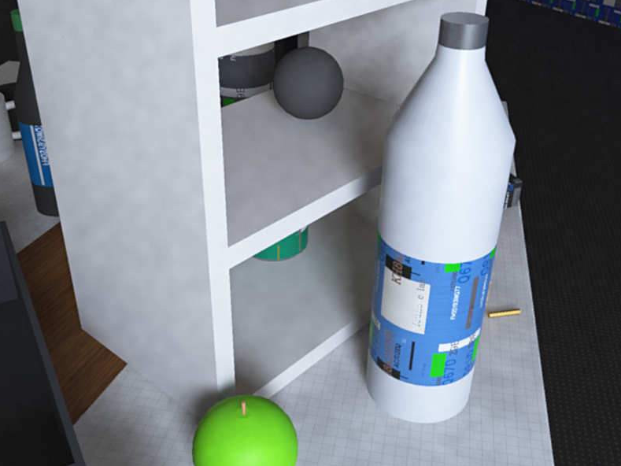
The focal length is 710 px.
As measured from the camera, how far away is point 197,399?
0.558m

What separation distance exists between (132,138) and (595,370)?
4.479 feet

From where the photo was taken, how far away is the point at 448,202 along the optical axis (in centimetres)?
46.3

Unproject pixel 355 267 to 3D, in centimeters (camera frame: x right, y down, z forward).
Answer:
(4.6, 3.5, 72.5)

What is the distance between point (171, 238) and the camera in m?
0.488

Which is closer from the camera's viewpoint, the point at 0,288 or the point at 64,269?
the point at 0,288

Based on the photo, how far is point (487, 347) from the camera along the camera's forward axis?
649mm

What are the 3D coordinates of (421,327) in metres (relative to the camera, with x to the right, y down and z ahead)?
(0.082, 0.070, 0.520)

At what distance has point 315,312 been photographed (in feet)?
2.167

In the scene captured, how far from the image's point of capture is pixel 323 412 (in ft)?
1.893

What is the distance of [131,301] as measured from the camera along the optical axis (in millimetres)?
568

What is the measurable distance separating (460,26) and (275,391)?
1.076 ft

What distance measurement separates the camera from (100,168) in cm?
51.9

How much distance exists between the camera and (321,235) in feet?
2.546

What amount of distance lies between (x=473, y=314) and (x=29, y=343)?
393mm

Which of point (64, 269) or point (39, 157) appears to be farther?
point (39, 157)

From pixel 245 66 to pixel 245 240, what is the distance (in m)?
0.444

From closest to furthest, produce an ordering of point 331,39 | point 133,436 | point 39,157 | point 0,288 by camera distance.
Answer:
point 133,436 < point 0,288 < point 331,39 < point 39,157

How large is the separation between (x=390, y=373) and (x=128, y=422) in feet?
0.697

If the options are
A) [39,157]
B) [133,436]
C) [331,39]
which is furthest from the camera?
[39,157]

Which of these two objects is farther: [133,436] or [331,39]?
[331,39]

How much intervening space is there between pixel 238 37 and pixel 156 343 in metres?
0.267

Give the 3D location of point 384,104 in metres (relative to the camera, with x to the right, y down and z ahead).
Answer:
(0.074, -0.129, 0.709)
